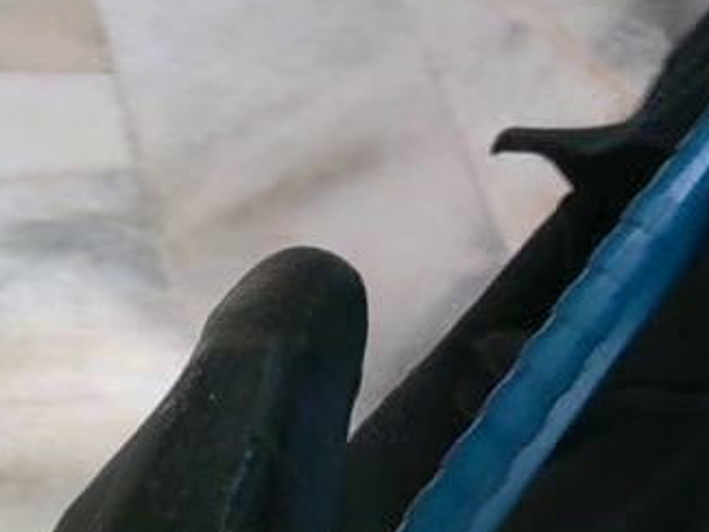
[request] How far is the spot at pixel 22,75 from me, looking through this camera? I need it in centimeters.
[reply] 88.8 centimeters
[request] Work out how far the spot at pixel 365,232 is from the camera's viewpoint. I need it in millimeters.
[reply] 844 millimeters
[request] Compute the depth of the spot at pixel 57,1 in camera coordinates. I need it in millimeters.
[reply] 929 millimeters
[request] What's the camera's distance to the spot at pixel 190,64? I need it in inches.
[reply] 35.7 inches
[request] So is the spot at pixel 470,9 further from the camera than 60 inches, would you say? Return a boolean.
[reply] False
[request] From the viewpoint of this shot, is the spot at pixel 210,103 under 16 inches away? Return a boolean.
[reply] False
